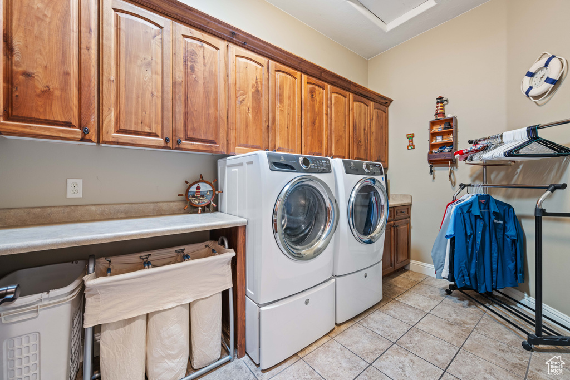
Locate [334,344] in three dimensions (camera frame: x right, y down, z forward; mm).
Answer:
(346, 1070, 1616)

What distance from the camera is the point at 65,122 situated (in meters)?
1.21

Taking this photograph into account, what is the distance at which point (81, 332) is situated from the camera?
54.1 inches

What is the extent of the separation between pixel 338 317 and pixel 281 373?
622 mm

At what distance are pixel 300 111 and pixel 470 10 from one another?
220 centimetres

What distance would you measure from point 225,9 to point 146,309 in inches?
95.0

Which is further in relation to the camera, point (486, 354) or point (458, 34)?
point (458, 34)

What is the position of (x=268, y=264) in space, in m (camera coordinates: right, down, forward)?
(-0.10, 0.44, 1.37)

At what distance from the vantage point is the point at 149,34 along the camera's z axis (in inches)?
56.4

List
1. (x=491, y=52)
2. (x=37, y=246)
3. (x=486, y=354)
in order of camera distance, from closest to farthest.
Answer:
(x=37, y=246), (x=486, y=354), (x=491, y=52)

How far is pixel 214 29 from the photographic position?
1.65m

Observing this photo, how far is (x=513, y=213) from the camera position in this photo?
2020 mm

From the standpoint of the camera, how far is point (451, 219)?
82.5 inches

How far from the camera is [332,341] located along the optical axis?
1641mm

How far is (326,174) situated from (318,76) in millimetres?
1241

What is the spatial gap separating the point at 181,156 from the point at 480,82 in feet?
10.1

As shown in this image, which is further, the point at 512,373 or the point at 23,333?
the point at 512,373

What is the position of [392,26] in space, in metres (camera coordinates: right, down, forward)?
(1.26, -1.93, 2.75)

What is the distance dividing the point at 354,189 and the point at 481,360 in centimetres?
131

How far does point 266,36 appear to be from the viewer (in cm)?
240

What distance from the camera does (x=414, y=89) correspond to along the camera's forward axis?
2951 millimetres

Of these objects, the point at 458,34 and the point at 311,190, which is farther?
the point at 458,34

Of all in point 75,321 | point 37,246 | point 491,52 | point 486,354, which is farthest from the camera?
point 491,52
